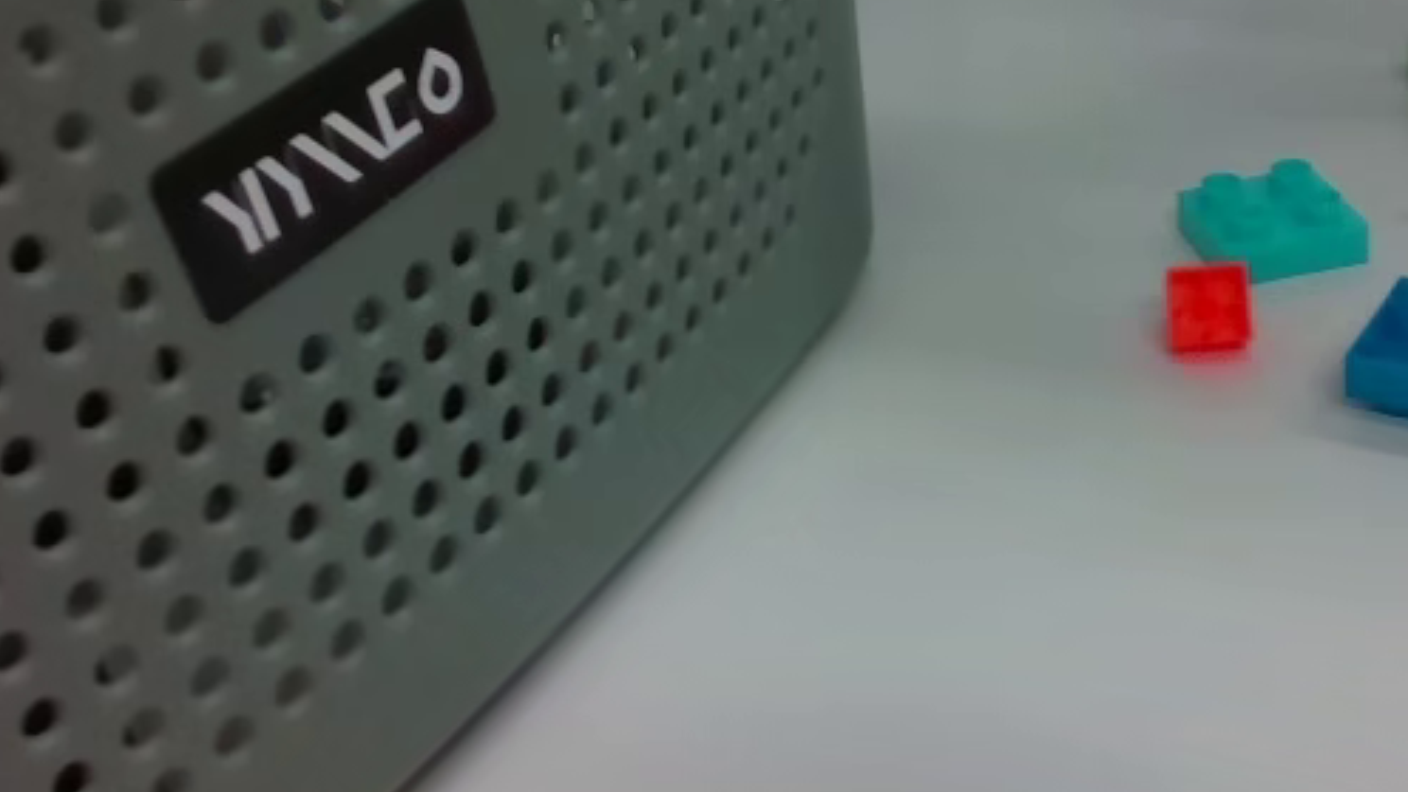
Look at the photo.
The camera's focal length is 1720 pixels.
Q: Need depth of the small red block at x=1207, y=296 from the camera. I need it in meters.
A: about 0.346 meters
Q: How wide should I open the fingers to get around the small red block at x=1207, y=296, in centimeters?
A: about 1.6 centimeters
